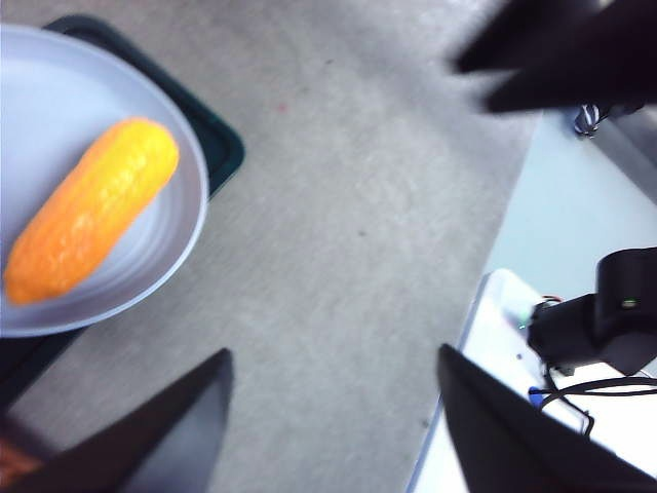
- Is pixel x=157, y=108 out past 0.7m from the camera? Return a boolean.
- False
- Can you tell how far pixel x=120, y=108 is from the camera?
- 0.334m.
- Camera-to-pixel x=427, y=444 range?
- 0.367m.
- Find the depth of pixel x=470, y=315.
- 0.444m.
